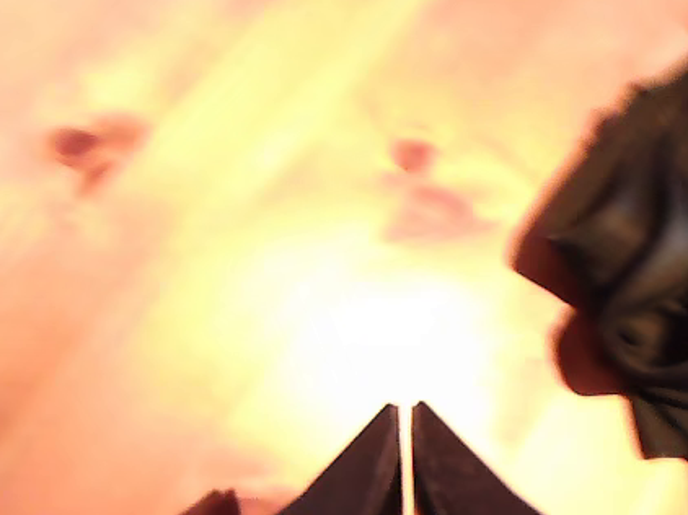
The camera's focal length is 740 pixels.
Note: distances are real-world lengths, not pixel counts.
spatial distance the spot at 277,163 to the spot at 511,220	10cm.
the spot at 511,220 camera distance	30cm.
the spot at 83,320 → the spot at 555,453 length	18cm.
